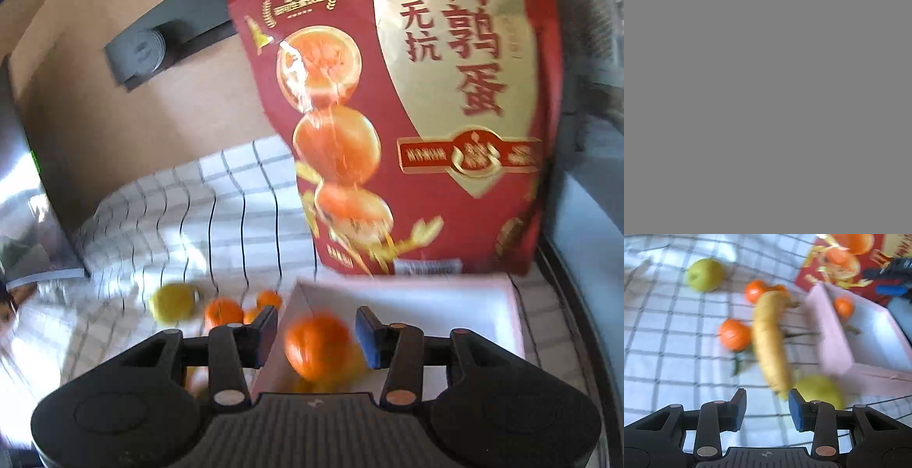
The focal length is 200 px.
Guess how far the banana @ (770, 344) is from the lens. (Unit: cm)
22.9 centimeters
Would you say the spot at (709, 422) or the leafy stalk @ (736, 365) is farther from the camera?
the leafy stalk @ (736, 365)
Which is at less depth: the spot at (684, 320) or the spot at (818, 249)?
the spot at (684, 320)
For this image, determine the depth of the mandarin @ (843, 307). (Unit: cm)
33.3 centimeters
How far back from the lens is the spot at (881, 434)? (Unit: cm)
6.5 centimeters
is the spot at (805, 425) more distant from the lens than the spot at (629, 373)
no
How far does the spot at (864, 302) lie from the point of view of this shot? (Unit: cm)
38.9 centimeters
